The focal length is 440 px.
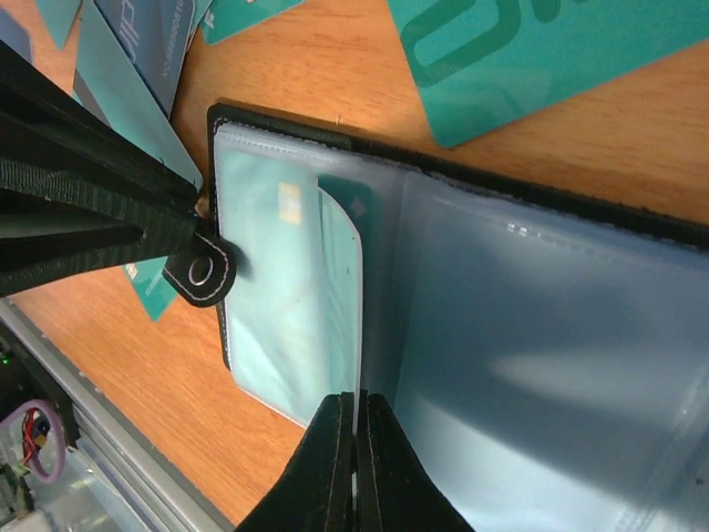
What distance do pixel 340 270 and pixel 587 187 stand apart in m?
0.056

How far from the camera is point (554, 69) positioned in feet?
0.248

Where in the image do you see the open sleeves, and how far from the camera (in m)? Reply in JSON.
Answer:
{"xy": [521, 333], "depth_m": 0.084}

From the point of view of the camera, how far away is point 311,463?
0.064 metres

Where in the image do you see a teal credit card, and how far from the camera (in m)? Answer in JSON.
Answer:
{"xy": [341, 288], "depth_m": 0.107}

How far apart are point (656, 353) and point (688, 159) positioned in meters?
0.031

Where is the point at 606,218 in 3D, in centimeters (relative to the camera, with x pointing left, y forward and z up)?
(-4.5, 7.6, 0.8)

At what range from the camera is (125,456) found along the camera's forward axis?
326mm

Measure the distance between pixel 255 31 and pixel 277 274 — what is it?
0.219 ft

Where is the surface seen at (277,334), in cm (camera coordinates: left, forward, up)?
(2.3, 13.8, -2.2)

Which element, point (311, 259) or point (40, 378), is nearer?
point (311, 259)

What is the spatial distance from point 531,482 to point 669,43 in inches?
3.37

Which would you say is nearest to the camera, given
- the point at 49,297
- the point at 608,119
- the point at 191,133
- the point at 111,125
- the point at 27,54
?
the point at 608,119

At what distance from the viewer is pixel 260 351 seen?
148 mm

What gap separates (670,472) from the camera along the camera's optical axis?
0.243 ft

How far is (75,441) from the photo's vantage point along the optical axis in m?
0.403

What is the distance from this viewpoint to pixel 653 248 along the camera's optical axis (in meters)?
0.068

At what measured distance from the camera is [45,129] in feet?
0.391

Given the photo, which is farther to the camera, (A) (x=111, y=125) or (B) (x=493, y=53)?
(A) (x=111, y=125)
